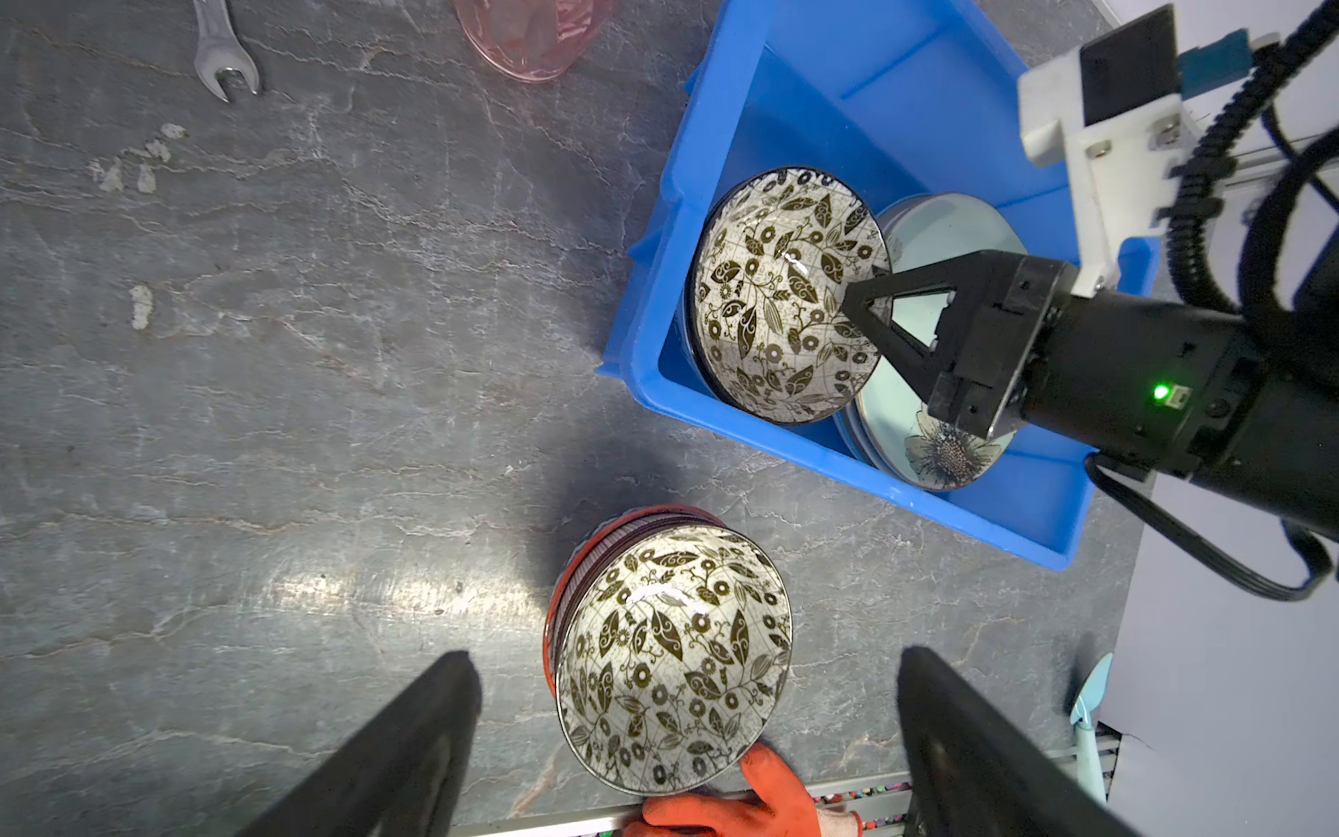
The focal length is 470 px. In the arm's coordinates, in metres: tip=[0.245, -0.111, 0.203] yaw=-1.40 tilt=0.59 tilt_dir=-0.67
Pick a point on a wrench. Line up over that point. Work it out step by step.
Wrench: at (220, 56)
Spot straight below the gripper: (520, 482)
Error right in the image ≈ -0.115 m
Error up in the image ≈ 0.180 m
Image right, in the arm's axes = (cos(yaw), sin(yaw)) = (cos(-1.40), sin(-1.40)) = (0.170, -0.985)
Image up, in the arm's axes = (-sin(yaw), cos(yaw)) = (0.985, 0.170)
Move = error right * image right + error up * image up = -0.115 * (0.170, -0.985) + 0.180 * (0.985, 0.170) = (0.158, 0.144) m
Target = tip + move = (0.245, -0.111) + (0.158, 0.144) = (0.403, 0.033) m
Distance to move = sqrt(0.158^2 + 0.144^2) = 0.214 m
Lined up already (within 0.02 m)? 0.214 >= 0.02, so no
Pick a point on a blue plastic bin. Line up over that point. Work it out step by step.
Blue plastic bin: at (872, 91)
Spot straight below the gripper: (520, 482)
Error right in the image ≈ 0.216 m
Error up in the image ≈ 0.224 m
Image right, in the arm's axes = (cos(yaw), sin(yaw)) = (cos(-1.40), sin(-1.40)) = (0.170, -0.985)
Image up, in the arm's axes = (-sin(yaw), cos(yaw)) = (0.985, 0.170)
Move = error right * image right + error up * image up = 0.216 * (0.170, -0.985) + 0.224 * (0.985, 0.170) = (0.257, -0.175) m
Target = tip + move = (0.245, -0.111) + (0.257, -0.175) = (0.502, -0.286) m
Distance to move = sqrt(0.257^2 + (-0.175)^2) = 0.311 m
Lined up already (within 0.02 m)? 0.311 >= 0.02, so no
